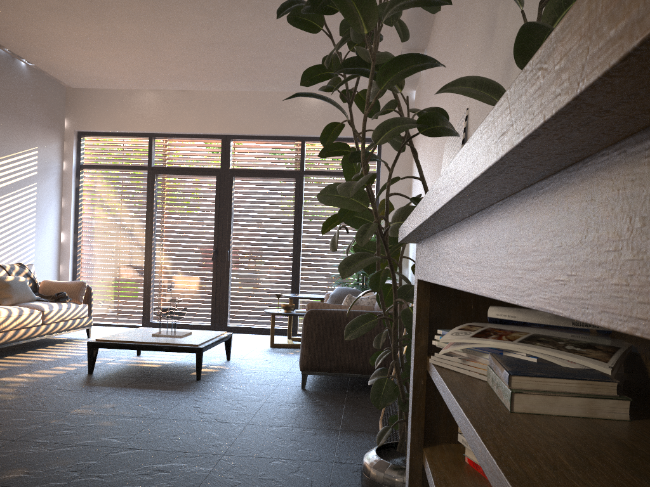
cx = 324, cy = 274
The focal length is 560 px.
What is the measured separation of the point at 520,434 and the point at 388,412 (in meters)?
2.84

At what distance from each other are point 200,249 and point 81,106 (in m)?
2.74

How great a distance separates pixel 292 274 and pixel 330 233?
0.82 m

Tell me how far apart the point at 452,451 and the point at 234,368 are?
4.38 m

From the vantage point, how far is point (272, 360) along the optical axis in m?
6.10

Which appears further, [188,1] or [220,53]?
[220,53]

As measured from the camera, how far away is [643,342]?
102 cm

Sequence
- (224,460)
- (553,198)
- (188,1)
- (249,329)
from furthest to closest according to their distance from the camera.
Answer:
(249,329) → (188,1) → (224,460) → (553,198)

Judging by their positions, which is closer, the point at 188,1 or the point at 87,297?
the point at 188,1

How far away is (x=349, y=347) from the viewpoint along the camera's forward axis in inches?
184

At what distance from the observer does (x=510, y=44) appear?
2.31 meters

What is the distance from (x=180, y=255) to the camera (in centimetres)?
842

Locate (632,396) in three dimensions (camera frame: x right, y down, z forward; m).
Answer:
(0.57, 0.22, 1.03)

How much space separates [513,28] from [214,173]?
6490mm

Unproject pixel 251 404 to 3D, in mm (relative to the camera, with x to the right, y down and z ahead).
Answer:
(-551, 969, 4190)

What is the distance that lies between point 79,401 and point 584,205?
14.2 feet

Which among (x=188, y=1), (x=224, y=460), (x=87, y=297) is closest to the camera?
(x=224, y=460)

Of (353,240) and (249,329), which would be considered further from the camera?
(249,329)

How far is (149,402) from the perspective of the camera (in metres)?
4.10

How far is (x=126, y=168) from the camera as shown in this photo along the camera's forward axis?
27.6ft

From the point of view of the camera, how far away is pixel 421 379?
1.40 m

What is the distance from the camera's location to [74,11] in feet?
17.9

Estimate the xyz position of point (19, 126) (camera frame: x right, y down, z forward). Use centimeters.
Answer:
(-396, -192, 728)
